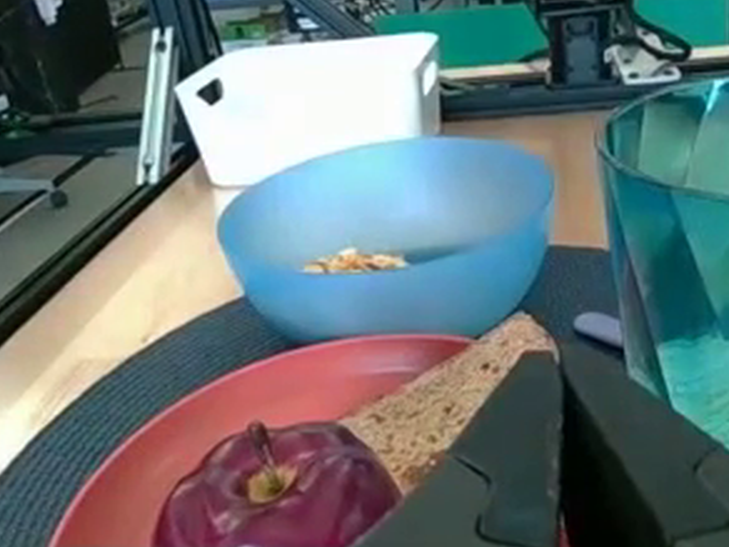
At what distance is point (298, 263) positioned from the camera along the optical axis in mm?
461

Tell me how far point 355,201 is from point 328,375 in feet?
0.518

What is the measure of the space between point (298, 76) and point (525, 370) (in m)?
0.662

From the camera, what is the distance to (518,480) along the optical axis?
69 millimetres

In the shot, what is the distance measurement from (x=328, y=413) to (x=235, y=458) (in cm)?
13.0

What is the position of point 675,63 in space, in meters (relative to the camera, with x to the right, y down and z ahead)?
(0.285, -0.193, 0.712)

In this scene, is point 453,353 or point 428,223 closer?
point 453,353

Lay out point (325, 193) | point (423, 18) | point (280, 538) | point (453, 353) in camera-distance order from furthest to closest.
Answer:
point (423, 18) → point (325, 193) → point (453, 353) → point (280, 538)

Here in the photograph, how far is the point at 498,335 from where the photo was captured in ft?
1.077

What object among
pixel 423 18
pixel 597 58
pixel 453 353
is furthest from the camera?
pixel 423 18

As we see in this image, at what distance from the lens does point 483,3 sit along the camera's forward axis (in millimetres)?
1922

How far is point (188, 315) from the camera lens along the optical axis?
1.596ft

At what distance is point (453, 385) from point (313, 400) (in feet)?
0.202

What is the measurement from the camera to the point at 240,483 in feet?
0.681

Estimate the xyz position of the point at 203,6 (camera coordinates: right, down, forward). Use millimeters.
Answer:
(-146, -247, 765)

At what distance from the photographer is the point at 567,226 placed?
50.8 centimetres

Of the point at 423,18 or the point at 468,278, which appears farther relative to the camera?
the point at 423,18

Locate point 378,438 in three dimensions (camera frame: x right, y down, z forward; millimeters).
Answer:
(6, 63, 313)

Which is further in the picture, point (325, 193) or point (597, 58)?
point (597, 58)

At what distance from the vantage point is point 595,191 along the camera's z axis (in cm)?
55.0

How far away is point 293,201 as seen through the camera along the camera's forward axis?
0.466 metres

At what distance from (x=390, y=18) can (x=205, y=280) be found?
161.5cm
